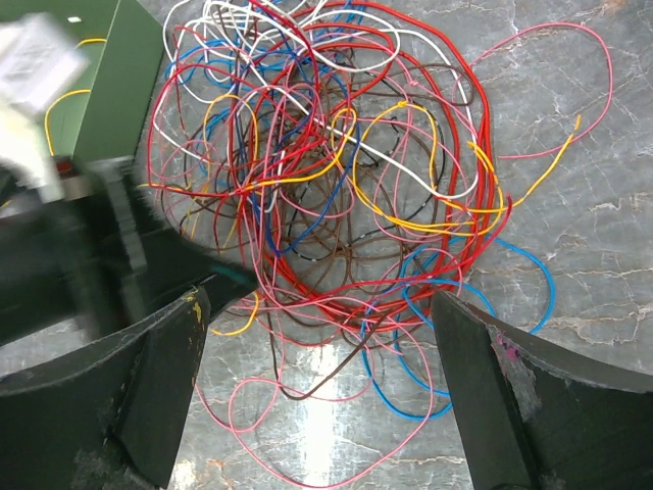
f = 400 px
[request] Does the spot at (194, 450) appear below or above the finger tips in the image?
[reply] below
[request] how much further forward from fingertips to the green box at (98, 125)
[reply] roughly 8.5 inches
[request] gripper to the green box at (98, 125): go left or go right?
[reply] left
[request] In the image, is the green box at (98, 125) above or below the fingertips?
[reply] above
